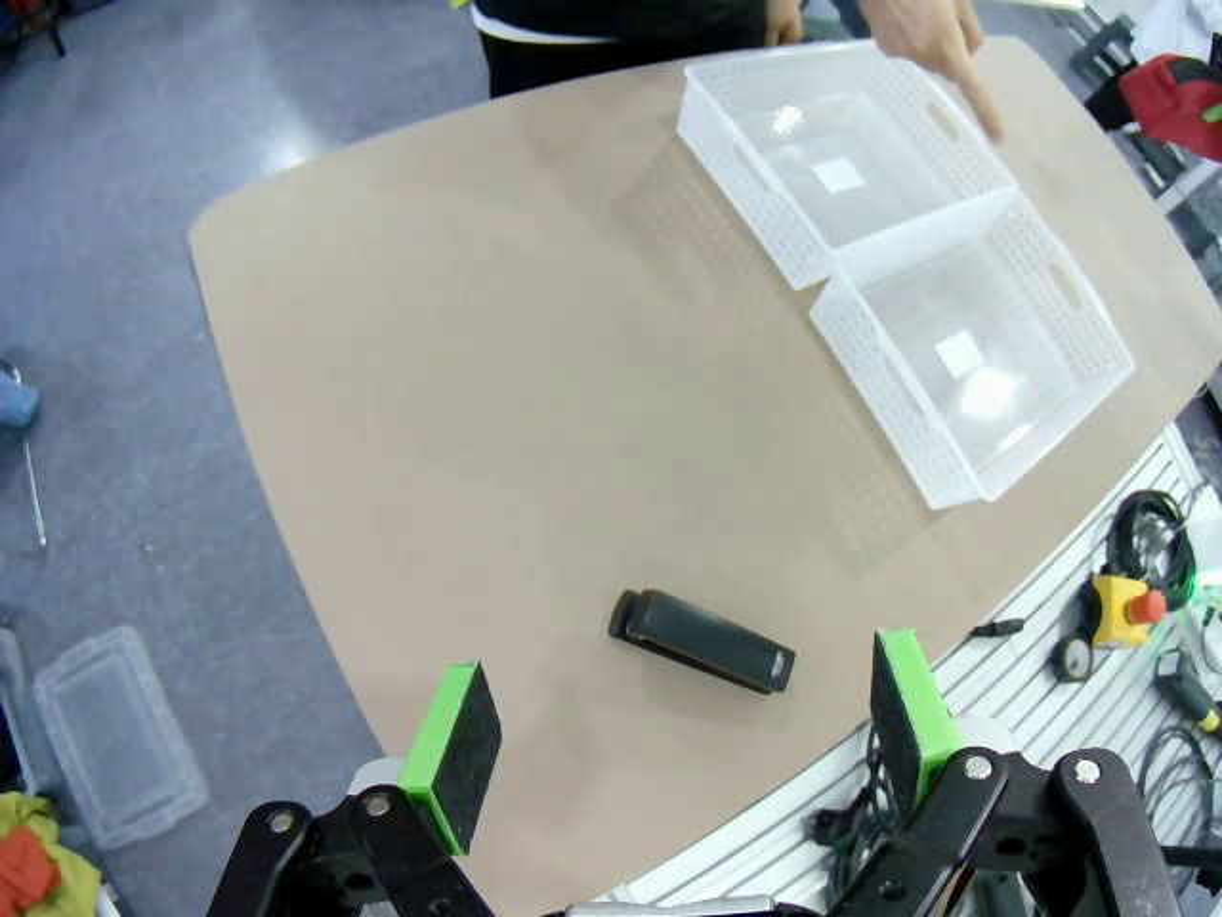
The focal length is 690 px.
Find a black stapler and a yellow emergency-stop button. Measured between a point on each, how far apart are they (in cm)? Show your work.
Black stapler: at (697, 646), depth: about 41.0 cm
Yellow emergency-stop button: at (1121, 608), depth: about 63.3 cm
Offset in the image plane: about 53.4 cm
Depth offset = 63.3 - 41.0 = 22.3 cm
Distance = sqrt(offset in the image plane^2 + depth offset^2) = sqrt(53.4^2 + 22.3^2) = 57.9 cm
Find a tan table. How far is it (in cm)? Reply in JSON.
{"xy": [442, 363], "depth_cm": 47.9}
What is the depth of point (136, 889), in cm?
100.2
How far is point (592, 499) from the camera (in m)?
0.472
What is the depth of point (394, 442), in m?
0.456
